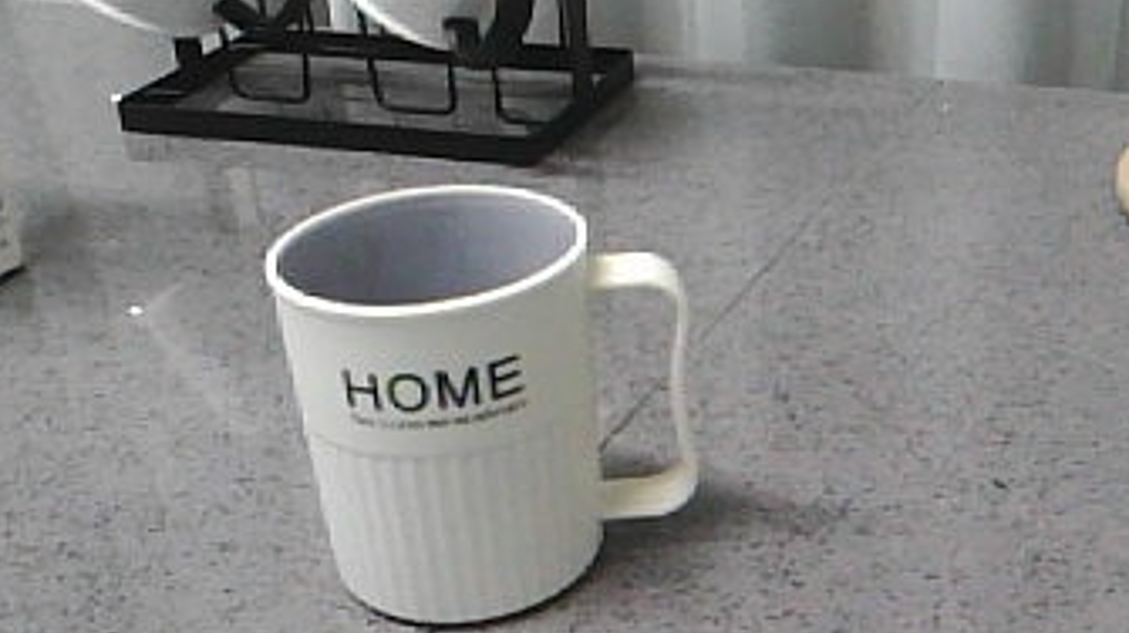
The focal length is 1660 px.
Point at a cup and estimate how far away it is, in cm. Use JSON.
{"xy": [470, 355], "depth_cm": 40.2}
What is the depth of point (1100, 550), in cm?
46.2
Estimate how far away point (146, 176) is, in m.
0.75
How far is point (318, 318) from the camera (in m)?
0.40
